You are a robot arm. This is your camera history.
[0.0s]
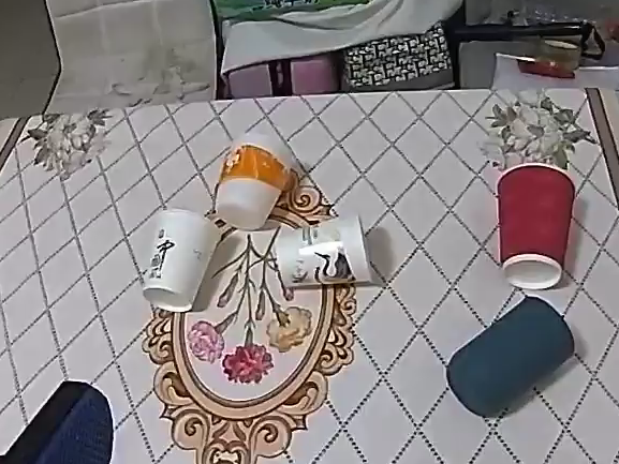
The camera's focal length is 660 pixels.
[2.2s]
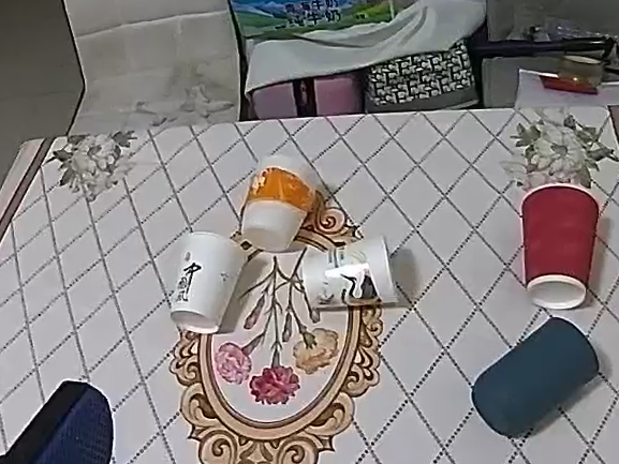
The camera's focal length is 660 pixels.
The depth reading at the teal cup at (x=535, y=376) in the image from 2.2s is 54.5 cm.
